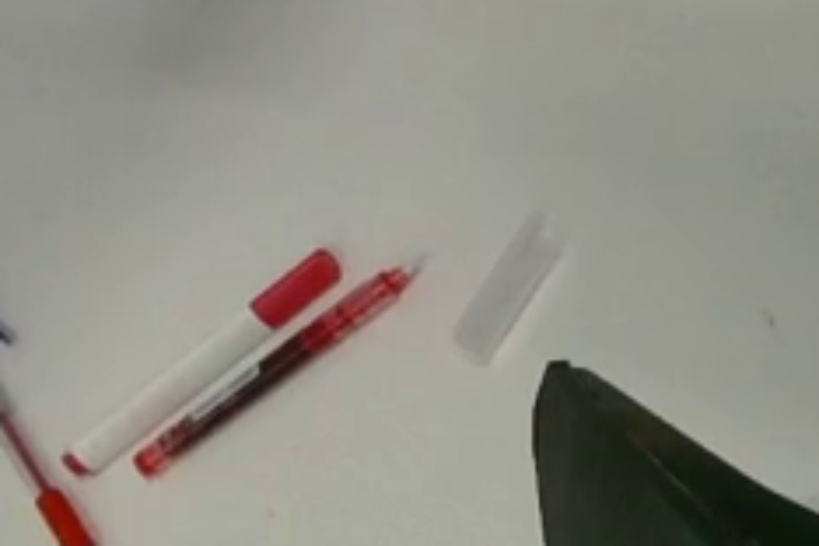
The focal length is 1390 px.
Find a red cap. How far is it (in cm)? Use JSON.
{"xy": [299, 292], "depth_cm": 44.9}
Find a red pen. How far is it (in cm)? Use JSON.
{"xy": [376, 292], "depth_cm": 42.9}
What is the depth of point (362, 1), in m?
0.485
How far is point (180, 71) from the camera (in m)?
0.534
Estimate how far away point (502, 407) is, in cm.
39.3
